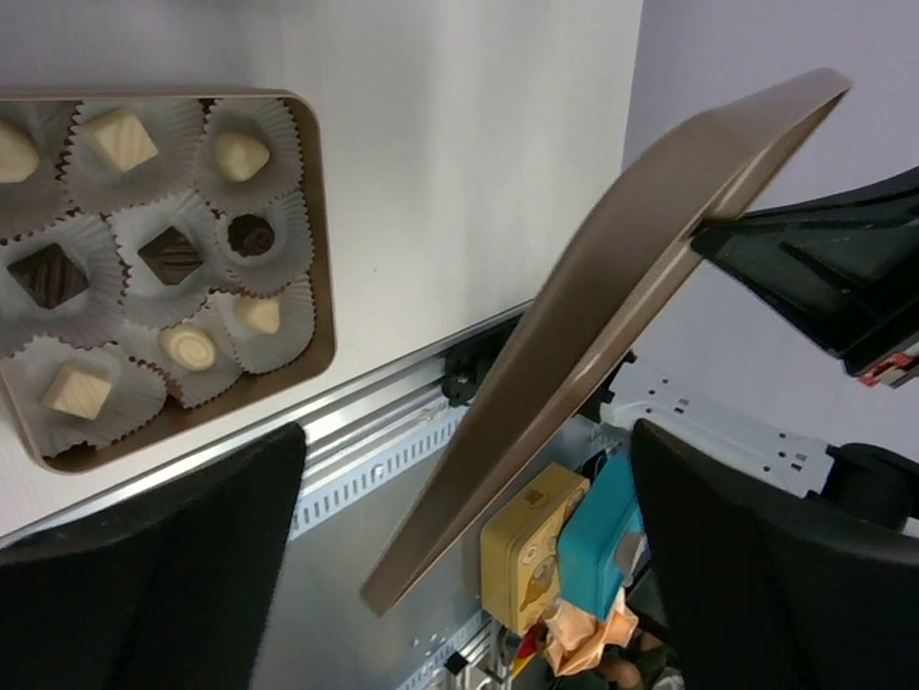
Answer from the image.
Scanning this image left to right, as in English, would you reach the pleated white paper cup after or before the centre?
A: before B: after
A
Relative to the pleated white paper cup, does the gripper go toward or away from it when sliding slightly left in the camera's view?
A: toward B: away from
A
